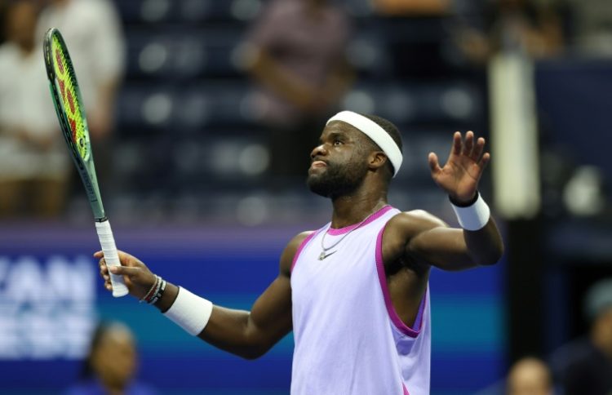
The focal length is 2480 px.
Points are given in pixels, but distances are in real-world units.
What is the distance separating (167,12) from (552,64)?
7.66 m

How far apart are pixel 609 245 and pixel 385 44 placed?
20.5ft

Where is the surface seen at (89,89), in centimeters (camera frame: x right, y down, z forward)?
(-176, -88, 2011)

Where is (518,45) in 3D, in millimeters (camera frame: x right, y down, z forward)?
(1899, -1360, 22172)

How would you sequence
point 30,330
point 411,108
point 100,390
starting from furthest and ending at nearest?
1. point 411,108
2. point 30,330
3. point 100,390

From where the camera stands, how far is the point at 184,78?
82.5 ft

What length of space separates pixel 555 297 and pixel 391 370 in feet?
33.2

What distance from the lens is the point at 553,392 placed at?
737 inches

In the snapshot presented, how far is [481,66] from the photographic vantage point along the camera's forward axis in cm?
2203

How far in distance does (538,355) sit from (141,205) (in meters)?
4.50

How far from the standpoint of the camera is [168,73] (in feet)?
83.4

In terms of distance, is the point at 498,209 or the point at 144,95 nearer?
the point at 498,209

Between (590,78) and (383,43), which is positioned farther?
(383,43)

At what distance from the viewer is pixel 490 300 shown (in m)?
18.6

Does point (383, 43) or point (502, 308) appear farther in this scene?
point (383, 43)

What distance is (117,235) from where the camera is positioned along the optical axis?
758 inches

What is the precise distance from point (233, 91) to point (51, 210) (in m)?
5.15

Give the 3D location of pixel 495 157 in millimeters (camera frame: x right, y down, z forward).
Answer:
(1523, -318, 19922)

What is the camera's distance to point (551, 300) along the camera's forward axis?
19.2 metres

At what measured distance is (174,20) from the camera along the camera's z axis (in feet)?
86.8

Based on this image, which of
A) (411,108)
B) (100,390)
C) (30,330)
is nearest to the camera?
(100,390)

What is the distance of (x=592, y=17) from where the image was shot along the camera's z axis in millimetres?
25516

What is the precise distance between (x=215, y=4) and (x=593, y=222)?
820 cm
